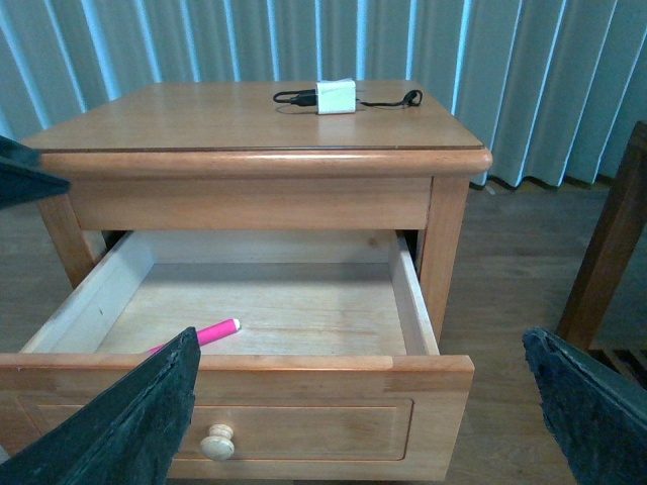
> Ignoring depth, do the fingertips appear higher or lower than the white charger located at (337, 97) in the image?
Lower.
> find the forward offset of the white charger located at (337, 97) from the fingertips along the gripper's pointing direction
About 0.440 meters.
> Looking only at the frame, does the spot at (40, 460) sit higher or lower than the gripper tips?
Lower.
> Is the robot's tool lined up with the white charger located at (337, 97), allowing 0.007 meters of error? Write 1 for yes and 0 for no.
0
